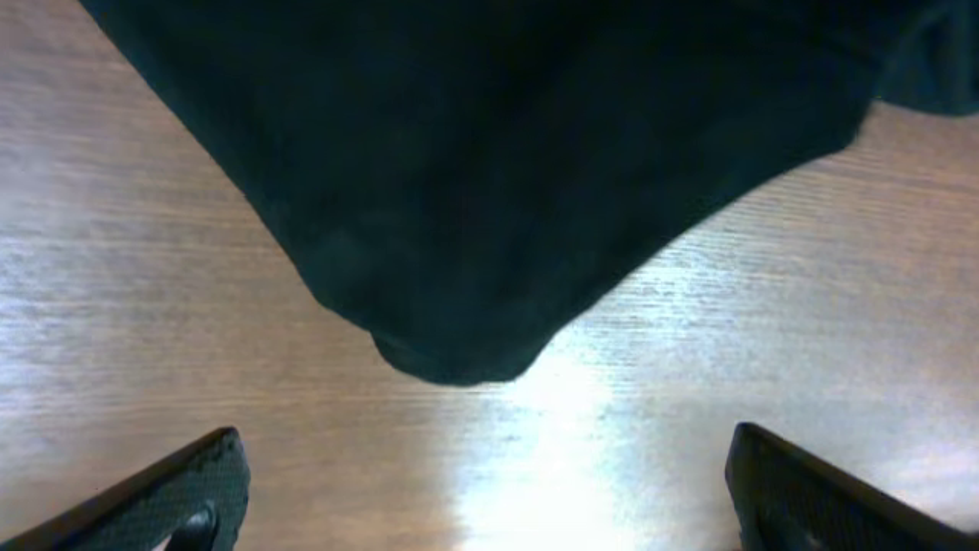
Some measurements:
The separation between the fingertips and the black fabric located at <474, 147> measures 0.084 metres.
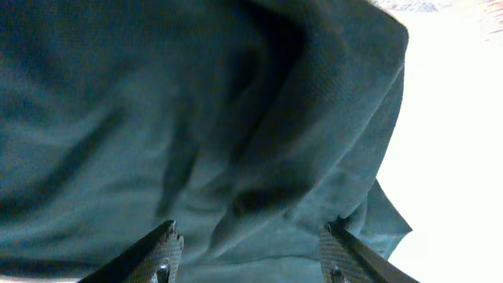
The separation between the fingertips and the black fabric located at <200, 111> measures 0.073 metres.
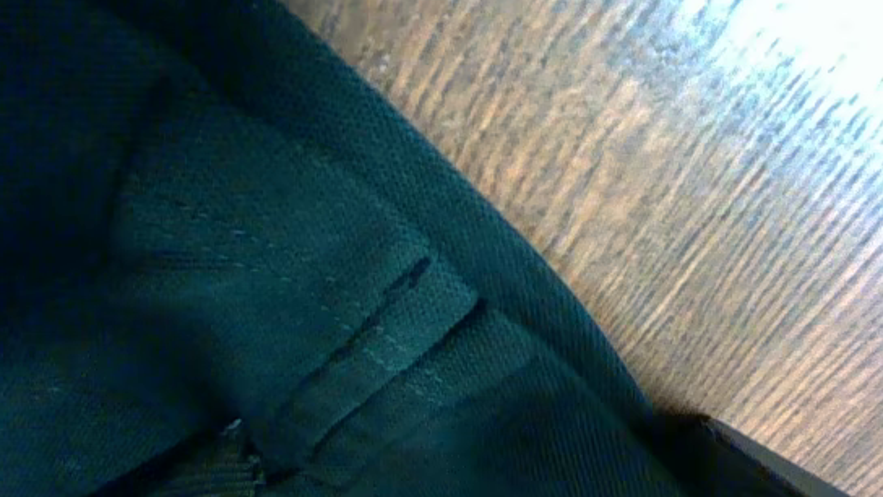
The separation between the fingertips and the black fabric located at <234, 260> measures 0.052 metres.
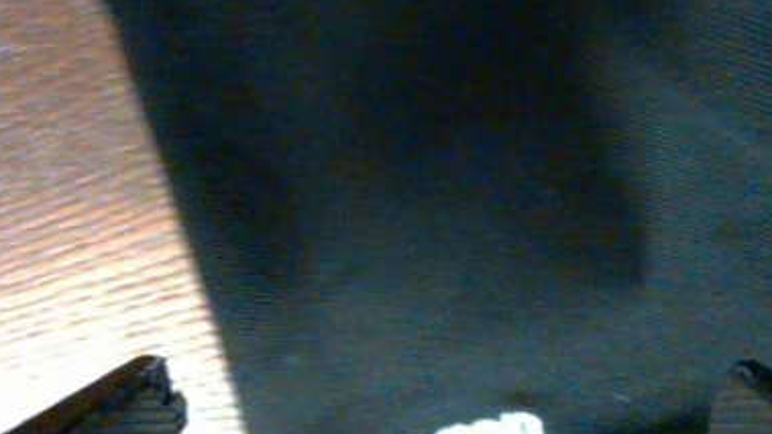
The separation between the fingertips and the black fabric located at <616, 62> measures 0.058 metres.
